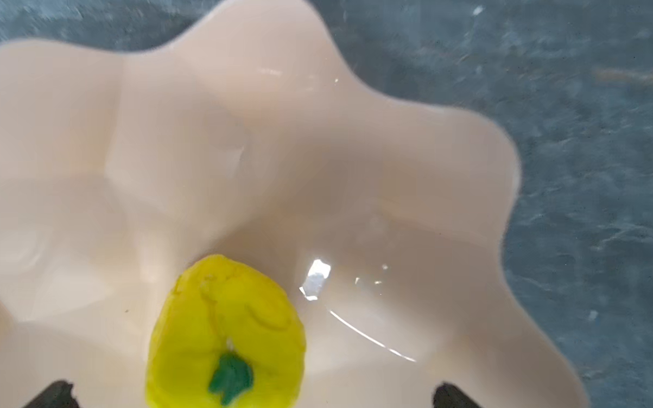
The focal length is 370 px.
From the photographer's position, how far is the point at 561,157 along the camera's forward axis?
0.236 m

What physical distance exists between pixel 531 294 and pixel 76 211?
235 mm

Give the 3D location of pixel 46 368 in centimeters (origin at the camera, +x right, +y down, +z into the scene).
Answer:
(-11.6, 6.4, 13.6)

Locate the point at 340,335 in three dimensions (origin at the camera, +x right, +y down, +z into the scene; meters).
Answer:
(0.005, 0.059, 0.183)

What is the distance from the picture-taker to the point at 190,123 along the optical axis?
0.142 metres

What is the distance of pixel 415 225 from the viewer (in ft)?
0.545

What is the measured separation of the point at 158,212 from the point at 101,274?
0.035 metres

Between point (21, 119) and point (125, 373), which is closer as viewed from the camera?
point (21, 119)

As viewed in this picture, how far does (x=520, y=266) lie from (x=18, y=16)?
0.291 m

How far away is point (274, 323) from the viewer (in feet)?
0.422

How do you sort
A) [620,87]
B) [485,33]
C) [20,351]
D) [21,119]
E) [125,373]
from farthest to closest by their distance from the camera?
1. [620,87]
2. [485,33]
3. [125,373]
4. [20,351]
5. [21,119]

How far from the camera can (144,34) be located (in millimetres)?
171

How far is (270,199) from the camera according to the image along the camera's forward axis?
17.0 cm

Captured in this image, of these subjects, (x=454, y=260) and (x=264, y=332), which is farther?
(x=454, y=260)

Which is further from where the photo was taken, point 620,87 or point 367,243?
point 620,87

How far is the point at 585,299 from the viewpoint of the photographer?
23.7cm

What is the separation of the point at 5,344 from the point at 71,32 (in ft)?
0.450

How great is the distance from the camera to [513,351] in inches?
6.21

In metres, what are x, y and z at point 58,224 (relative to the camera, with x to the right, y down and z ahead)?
(-0.107, 0.008, 0.130)

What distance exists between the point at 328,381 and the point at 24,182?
15.4 cm

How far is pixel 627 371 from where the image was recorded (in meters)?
0.243

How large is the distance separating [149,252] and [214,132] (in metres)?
0.061

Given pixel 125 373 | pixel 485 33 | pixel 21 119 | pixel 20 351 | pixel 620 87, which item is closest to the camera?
pixel 21 119
